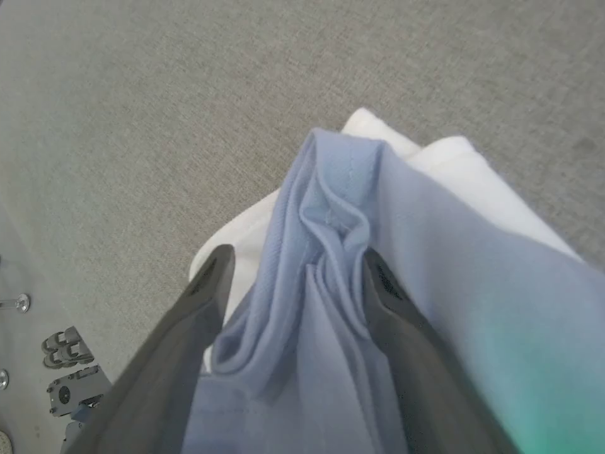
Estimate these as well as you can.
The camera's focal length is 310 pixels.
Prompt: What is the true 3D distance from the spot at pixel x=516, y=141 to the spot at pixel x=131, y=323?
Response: 18.8 cm

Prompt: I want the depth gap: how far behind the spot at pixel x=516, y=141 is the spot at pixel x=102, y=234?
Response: 6.4 cm

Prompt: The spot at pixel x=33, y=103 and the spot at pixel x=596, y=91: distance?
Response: 32.0 cm

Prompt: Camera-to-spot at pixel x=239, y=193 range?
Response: 14.0 cm

